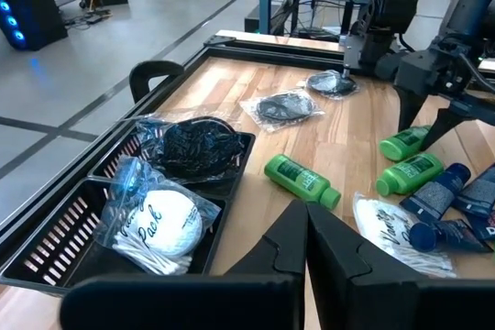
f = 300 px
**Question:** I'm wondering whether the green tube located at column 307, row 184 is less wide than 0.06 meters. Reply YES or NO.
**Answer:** YES.

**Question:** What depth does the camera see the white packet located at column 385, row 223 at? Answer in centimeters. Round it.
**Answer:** 30

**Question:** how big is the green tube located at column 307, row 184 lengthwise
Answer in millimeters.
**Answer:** 101

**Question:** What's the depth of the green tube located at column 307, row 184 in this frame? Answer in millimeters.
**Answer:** 359

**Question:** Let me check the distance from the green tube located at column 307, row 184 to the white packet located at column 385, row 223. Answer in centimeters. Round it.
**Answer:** 10

